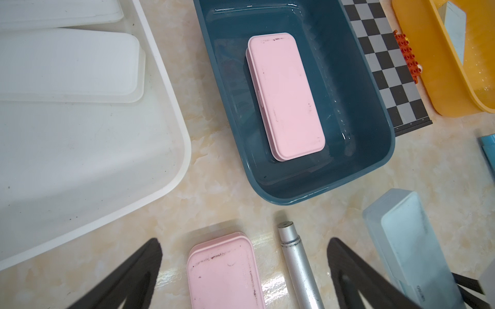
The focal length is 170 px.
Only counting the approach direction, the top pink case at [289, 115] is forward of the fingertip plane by 202 millimeters.
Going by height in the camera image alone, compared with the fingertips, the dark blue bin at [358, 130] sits higher.
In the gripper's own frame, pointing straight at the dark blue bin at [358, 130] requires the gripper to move down.
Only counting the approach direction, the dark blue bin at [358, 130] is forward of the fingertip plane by 231 millimeters.
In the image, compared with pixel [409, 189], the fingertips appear lower.
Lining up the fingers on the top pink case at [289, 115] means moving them 69 millimeters to the right and 12 millimeters up.
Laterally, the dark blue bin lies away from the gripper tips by 204 millimeters to the right.
